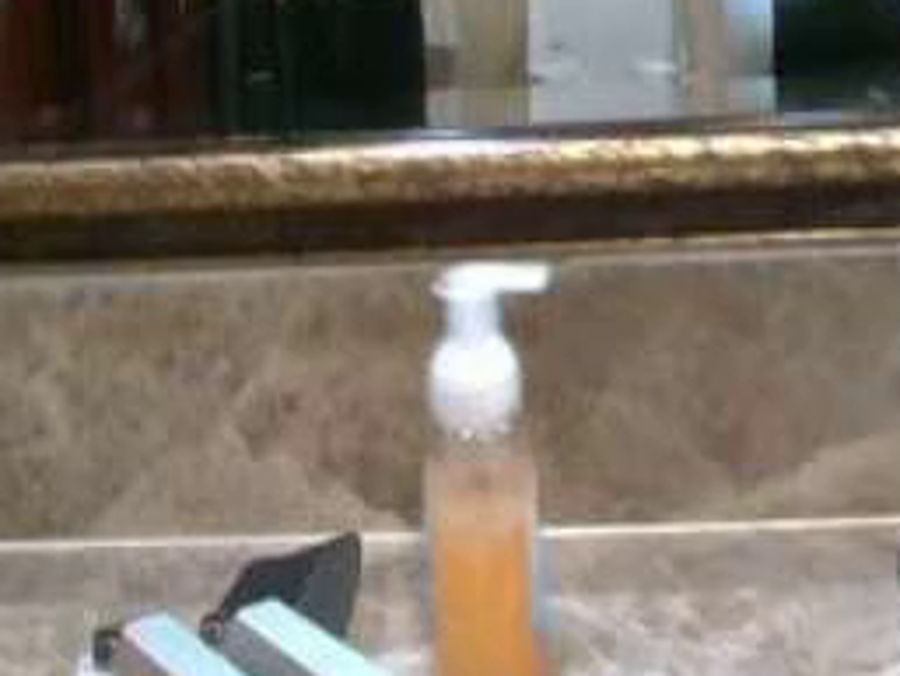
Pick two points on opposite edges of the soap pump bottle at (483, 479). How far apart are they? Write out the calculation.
Actual span ≈ 4.2 cm
Edges: (425, 478), (533, 480)
Span in the image = sqrt((533 - 425)^2 + (480 - 478)^2) = 108 px
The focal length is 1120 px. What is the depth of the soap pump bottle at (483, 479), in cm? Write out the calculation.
Distance = focal length * actual span / span in the image = 1120 * 4.2 / 108 = 43.6 cm
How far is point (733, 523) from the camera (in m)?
0.523
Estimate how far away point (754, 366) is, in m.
0.511
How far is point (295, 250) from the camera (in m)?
0.513
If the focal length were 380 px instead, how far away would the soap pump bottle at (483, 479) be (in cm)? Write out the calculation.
Distance = focal length * actual span / span in the image = 380 * 4.2 / 108 = 14.8 cm
